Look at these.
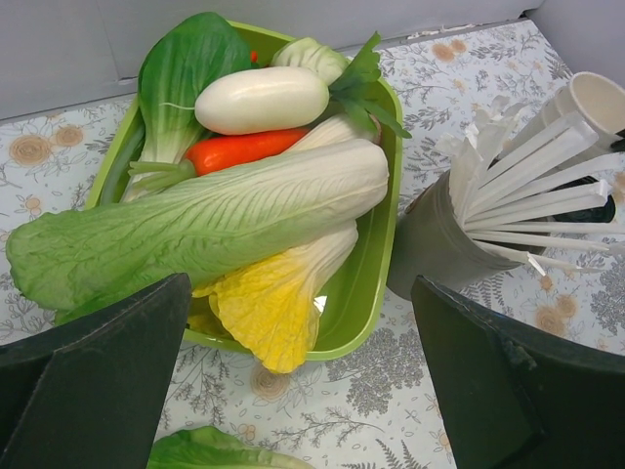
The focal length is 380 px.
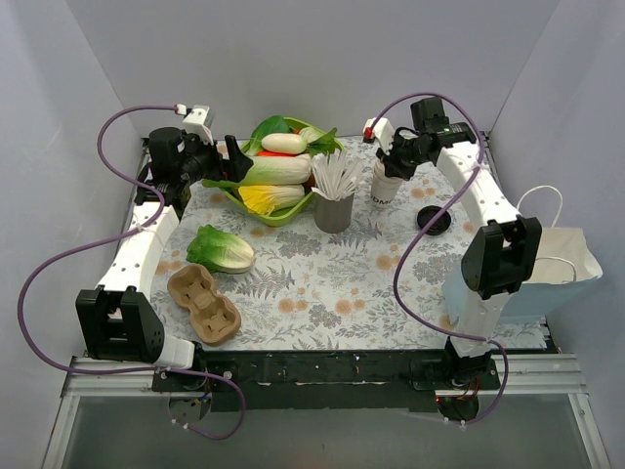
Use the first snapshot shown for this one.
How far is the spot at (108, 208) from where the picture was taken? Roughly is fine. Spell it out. Twenty-seven centimetres
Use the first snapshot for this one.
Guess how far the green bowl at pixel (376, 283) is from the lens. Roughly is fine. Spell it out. Thirty-seven centimetres
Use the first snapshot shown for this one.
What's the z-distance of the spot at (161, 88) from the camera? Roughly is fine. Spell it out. Thirty-five centimetres
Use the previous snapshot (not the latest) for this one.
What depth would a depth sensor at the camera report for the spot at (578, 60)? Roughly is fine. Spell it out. Seventy-two centimetres
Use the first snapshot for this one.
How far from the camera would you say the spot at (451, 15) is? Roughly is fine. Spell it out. Sixty-five centimetres
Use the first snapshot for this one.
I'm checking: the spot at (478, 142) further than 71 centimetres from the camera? No
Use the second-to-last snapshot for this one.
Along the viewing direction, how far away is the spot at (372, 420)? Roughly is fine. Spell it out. Thirty-nine centimetres
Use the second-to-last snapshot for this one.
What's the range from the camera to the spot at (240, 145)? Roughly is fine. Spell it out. Thirty-six centimetres
